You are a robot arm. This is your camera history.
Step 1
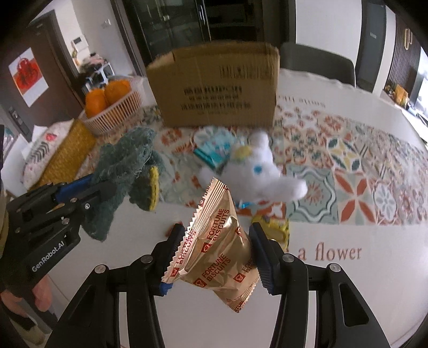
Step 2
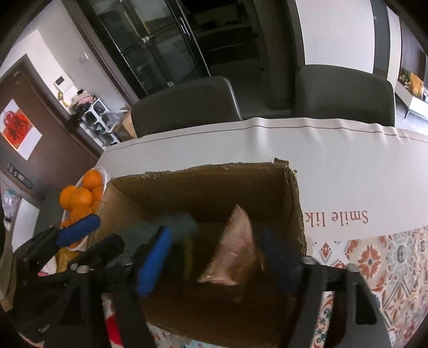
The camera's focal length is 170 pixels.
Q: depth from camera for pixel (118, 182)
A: About 7.7 inches from the camera.
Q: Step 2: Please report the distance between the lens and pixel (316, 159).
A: Roughly 11.4 inches.
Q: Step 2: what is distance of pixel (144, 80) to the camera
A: Looks like 48.4 inches.
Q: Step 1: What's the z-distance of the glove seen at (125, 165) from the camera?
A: Roughly 4.9 inches from the viewpoint.
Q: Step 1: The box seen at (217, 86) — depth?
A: 9.7 inches, roughly.
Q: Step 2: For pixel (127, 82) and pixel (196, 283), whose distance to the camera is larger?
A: I think pixel (127, 82).
